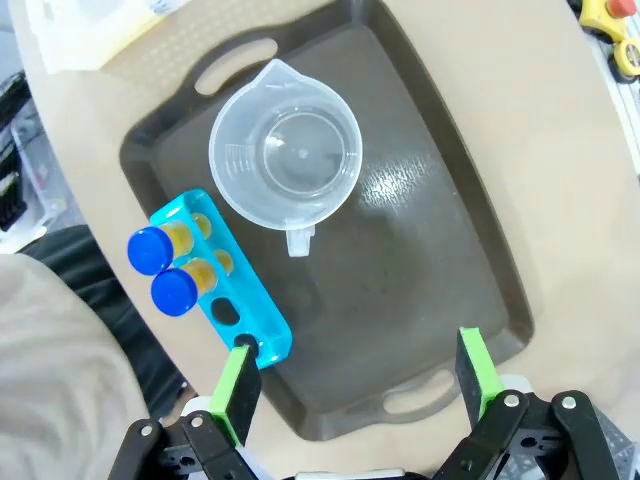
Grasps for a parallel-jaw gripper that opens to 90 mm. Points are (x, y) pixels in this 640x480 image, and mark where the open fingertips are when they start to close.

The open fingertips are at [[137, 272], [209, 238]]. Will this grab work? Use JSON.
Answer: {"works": true}

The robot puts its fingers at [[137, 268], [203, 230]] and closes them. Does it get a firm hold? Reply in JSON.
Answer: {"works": true}

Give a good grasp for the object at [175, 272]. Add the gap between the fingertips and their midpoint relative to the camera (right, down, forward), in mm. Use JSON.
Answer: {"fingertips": [[154, 214], [198, 308]], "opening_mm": 81, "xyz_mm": [-114, 13, 264]}

